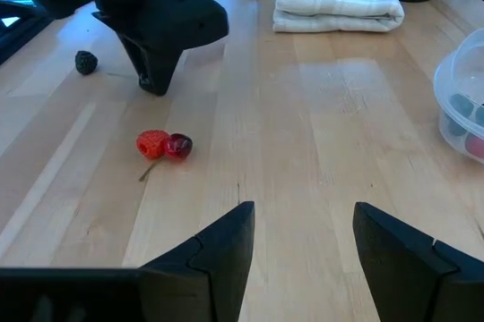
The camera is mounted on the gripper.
1. For someone standing behind the camera and looking the same way, is the red raspberry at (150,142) to their left or right?
a: left b: right
a
2. To move the red raspberry toward the frame edge it is already nearest, should the wrist yaw right or left?
a: right b: left
a
